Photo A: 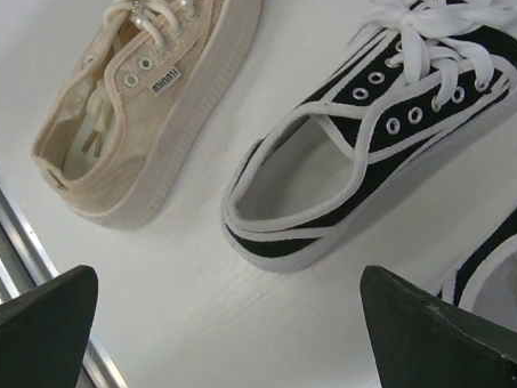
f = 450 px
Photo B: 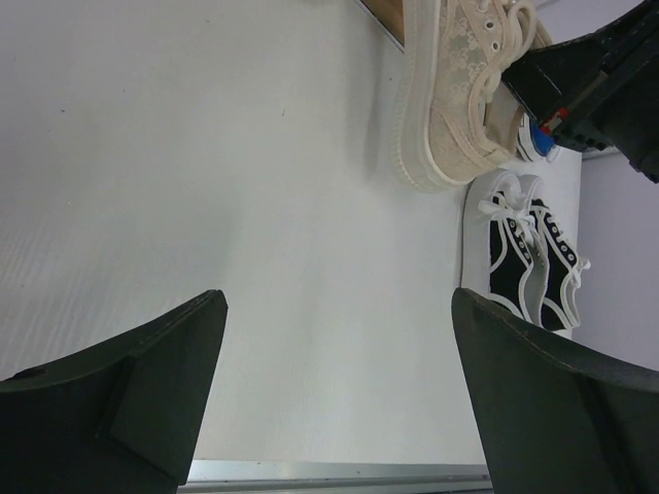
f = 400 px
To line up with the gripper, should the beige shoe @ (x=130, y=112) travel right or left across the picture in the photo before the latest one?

Right

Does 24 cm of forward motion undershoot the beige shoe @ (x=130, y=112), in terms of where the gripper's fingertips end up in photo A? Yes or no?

No

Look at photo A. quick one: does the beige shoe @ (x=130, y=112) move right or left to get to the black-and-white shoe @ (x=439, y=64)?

Right

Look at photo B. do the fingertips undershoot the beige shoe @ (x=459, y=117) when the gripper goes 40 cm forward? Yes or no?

No

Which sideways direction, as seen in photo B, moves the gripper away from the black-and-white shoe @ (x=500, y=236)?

Left

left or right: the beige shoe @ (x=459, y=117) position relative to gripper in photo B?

Right

